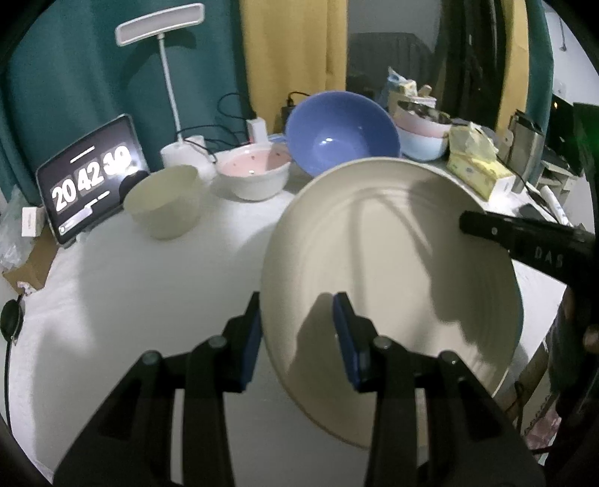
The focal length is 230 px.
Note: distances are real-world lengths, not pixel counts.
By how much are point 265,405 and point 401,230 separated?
170 mm

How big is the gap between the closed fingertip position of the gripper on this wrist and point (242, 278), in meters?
0.12

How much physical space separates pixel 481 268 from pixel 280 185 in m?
0.27

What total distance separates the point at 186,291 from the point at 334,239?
175 mm

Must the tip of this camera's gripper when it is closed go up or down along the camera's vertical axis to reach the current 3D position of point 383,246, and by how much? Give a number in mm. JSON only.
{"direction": "up", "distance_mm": 32}

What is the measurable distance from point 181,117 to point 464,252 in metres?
0.51

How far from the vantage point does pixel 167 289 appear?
22.9 centimetres

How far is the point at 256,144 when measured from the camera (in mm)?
363

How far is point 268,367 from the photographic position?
17.0 centimetres

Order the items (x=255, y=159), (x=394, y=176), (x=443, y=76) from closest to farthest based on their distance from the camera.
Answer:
(x=394, y=176) → (x=255, y=159) → (x=443, y=76)

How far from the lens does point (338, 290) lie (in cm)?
13.5

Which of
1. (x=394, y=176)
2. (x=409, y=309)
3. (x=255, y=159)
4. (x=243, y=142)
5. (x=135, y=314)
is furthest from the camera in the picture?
(x=243, y=142)

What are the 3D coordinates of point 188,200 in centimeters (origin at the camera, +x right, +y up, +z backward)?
(-13.9, 5.2, -26.6)

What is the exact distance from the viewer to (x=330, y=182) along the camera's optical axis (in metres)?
0.14

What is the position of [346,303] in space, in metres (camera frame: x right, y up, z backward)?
(0.023, -0.029, -0.107)

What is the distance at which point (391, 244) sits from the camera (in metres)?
0.15

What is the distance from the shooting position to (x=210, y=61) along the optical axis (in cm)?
33.8

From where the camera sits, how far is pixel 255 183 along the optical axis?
0.964ft

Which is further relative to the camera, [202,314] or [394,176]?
[202,314]

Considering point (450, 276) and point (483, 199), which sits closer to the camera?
point (450, 276)

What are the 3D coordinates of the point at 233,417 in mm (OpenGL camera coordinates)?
(-51, -138, -137)

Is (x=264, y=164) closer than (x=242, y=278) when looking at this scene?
No

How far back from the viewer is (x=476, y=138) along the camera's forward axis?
0.28 m

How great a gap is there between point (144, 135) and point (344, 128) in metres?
0.41

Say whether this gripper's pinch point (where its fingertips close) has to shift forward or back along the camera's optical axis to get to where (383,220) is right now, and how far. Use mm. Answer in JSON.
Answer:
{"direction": "forward", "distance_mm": 28}

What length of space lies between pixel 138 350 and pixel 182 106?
431 mm

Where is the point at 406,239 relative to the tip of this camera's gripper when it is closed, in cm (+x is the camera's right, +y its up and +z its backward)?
(8.0, 3.7, -2.6)
